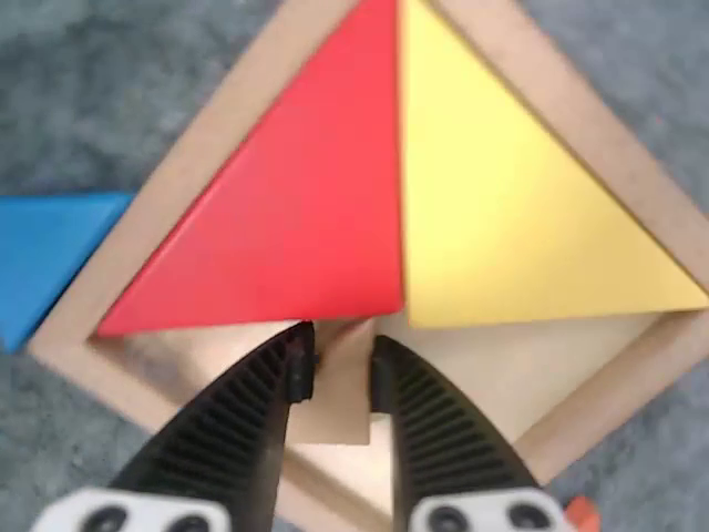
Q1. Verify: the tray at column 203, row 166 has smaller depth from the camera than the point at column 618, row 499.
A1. yes

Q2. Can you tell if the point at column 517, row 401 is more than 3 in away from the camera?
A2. yes

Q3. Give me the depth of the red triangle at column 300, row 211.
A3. 0.113 m from the camera.

